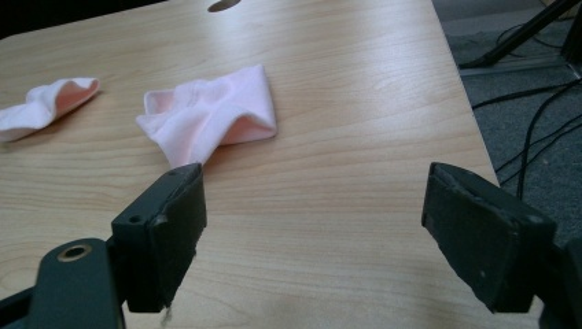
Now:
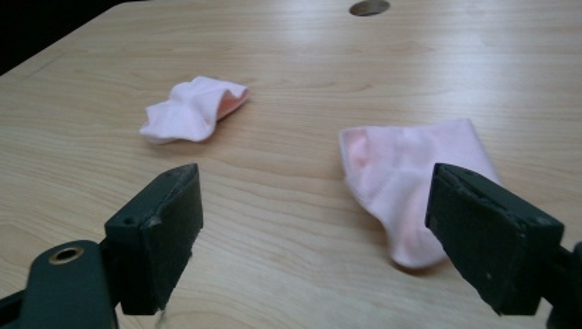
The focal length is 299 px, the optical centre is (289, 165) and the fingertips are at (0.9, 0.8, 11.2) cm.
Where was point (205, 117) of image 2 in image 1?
[48, 107]
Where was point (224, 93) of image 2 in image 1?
[66, 84]
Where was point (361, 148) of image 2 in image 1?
[166, 100]
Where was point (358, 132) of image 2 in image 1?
[169, 90]
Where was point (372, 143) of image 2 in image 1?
[175, 93]
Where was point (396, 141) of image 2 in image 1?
[193, 89]
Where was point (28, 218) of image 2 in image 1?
out of view
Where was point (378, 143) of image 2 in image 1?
[180, 93]
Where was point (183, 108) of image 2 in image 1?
[31, 105]
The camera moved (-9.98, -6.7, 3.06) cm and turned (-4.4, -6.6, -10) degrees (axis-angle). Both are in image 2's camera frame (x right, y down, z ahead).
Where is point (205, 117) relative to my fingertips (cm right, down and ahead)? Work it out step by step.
In image 1: (48, 107)
Lens distortion: small
Without the rotation = (48, 107) rotated by (4.4, 6.6, 10) degrees = (110, 52)
Parallax in x = 110 − 205 = -95 px
Pixels from centre = 110 − 289 = -179 px
Depth = (focal length × move right − pixels from centre × move ahead) / parallax = (299 × (-9.98) − (-179) × 3.06) / (-95) = (-2984.02 − (-547.74)) / (-95) = -2436.28 / (-95) = 25.6 cm
Right of the camera = (x − centre x) × depth / focal length = (205 − 289) × 25.6 / 299 = -7.2 cm
Down from the camera = (y − centre y) × depth / focal length = (117 − 165) × 25.6 / 299 = -4.1 cm
From the fingertips = (right, down, depth) − fingertips = (-7.2, -4.1, 25.6) − (0.9, 0.8, 11.2) = (-8.1, -4.9, 14.4) cm
Between the fingers? no
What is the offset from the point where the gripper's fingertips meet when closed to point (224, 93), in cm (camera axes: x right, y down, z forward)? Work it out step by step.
In image 1: (66, 84)
Lens distortion: small
Without the rotation = (66, 84) rotated by (4.4, 6.6, 10) degrees = (128, 32)
Parallax in x = 128 − 224 = -96 px
Pixels from centre = 128 − 289 = -161 px
Depth = (focal length × move right − pixels from centre × move ahead) / parallax = (299 × (-9.98) − (-161) × 3.06) / (-96) = (-2984.02 − (-492.66)) / (-96) = -2491.36 / (-96) = 26.0 cm
Right of the camera = (x − centre x) × depth / focal length = (224 − 289) × 26.0 / 299 = -5.7 cm
Down from the camera = (y − centre y) × depth / focal length = (93 − 165) × 26.0 / 299 = -6.3 cm
From the fingertips = (right, down, depth) − fingertips = (-5.7, -6.3, 26.0) − (0.9, 0.8, 11.2) = (-6.6, -7.1, 14.8) cm
Between the fingers? no
